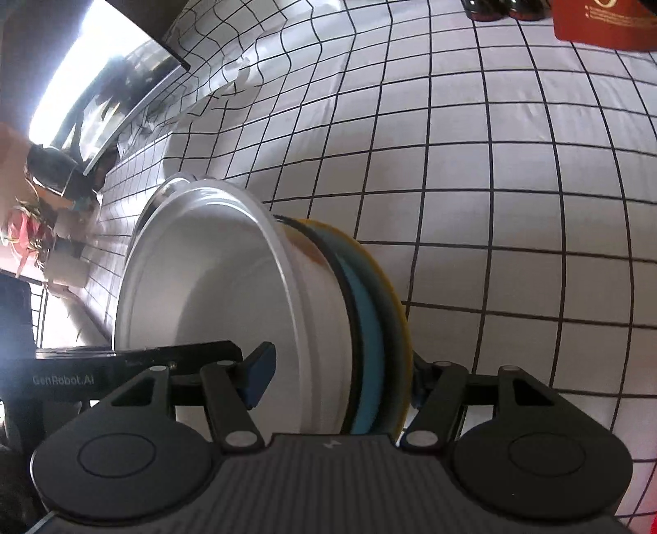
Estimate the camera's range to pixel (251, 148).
32.5 centimeters.

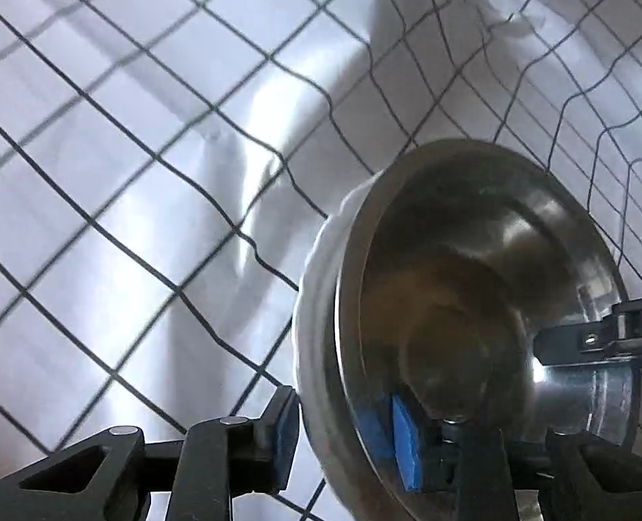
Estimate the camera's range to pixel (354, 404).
11.7 centimeters.

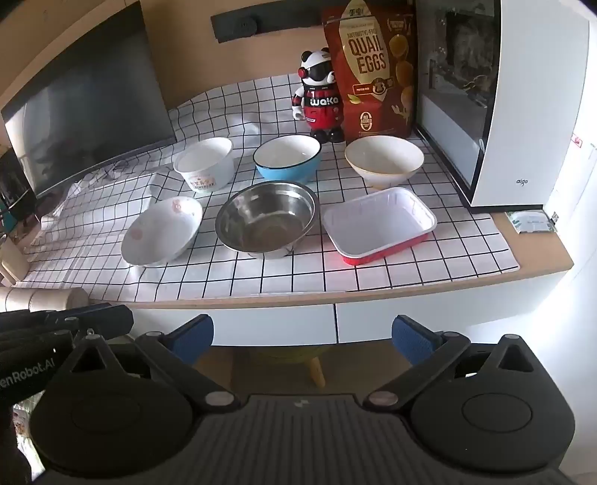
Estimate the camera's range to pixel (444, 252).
41.9 centimeters.

